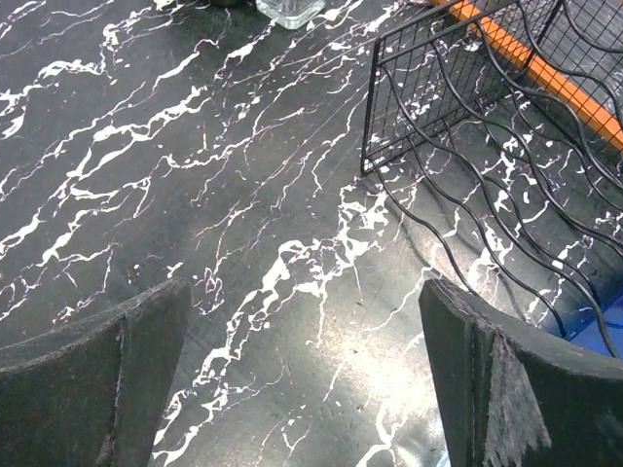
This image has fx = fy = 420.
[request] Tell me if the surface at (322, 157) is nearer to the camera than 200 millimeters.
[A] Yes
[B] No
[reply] [B]
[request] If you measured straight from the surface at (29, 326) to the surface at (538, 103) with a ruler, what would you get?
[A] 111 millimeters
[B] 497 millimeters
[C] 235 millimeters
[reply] [B]
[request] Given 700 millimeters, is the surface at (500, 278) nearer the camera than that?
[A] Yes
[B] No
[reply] [A]
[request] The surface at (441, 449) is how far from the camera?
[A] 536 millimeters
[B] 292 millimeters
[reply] [B]
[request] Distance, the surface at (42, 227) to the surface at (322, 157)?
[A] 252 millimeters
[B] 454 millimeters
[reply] [A]
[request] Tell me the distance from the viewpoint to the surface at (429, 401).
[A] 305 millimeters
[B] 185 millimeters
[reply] [A]
